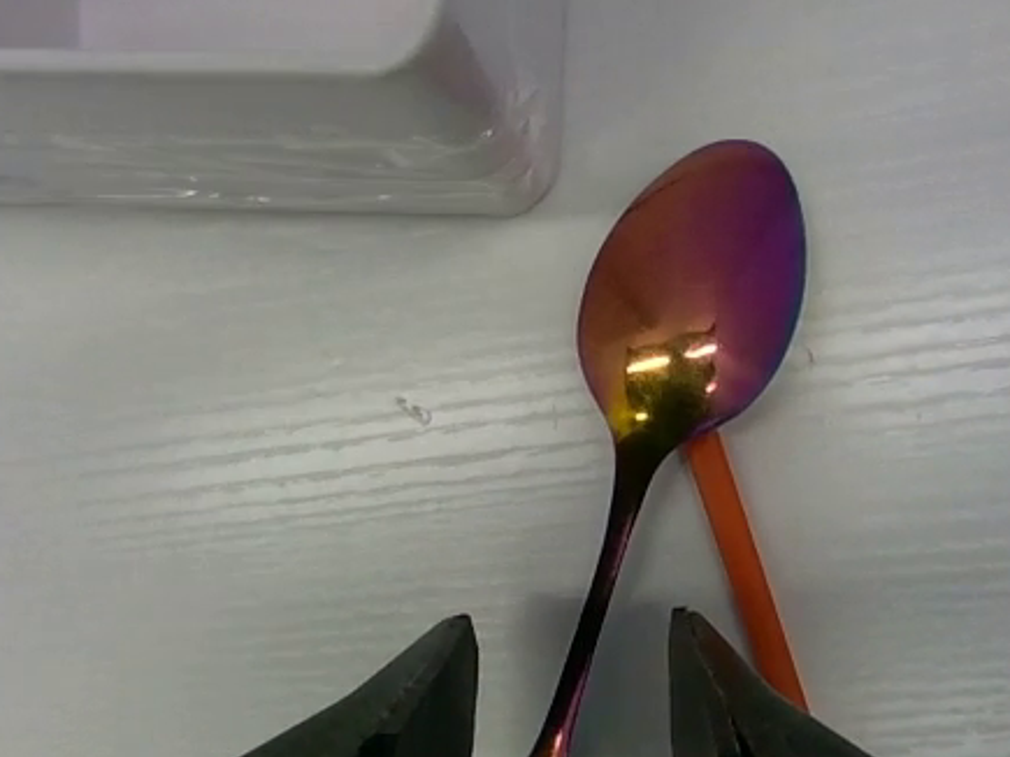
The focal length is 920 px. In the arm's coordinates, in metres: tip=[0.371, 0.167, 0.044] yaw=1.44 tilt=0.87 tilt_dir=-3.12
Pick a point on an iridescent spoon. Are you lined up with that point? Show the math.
Iridescent spoon: at (688, 312)
Where the gripper would land, going straight down: (587, 625)
Error right in the picture ≈ 0.019 m
Error up in the picture ≈ 0.053 m
Picture right, in the arm's axes = (cos(yaw), sin(yaw)) = (cos(1.44), sin(1.44)) = (0.130, 0.991)
Picture up, in the arm's axes = (-sin(yaw), cos(yaw)) = (-0.991, 0.130)
Move = error right × picture right + error up × picture up = 0.019 × (0.130, 0.991) + 0.053 × (-0.991, 0.130) = (-0.050, 0.026) m
Target = tip + move = (0.371, 0.167) + (-0.050, 0.026) = (0.321, 0.193) m
Distance to move = √((-0.050)² + 0.026²) = 0.056 m
Lined up (within 0.02 m)? 0.056 ≥ 0.02, so no
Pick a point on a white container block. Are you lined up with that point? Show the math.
White container block: at (344, 82)
Where the gripper would land, going straight down: (587, 625)
Error right in the picture ≈ -0.013 m
Error up in the picture ≈ 0.068 m
Picture right, in the arm's axes = (cos(yaw), sin(yaw)) = (cos(1.44), sin(1.44)) = (0.130, 0.991)
Picture up, in the arm's axes = (-sin(yaw), cos(yaw)) = (-0.991, 0.130)
Move = error right × picture right + error up × picture up = -0.013 × (0.130, 0.991) + 0.068 × (-0.991, 0.130) = (-0.069, -0.004) m
Target = tip + move = (0.371, 0.167) + (-0.069, -0.004) = (0.302, 0.163) m
Distance to move = √((-0.069)² + (-0.004)²) = 0.069 m
Lined up (within 0.02 m)? 0.069 ≥ 0.02, so no
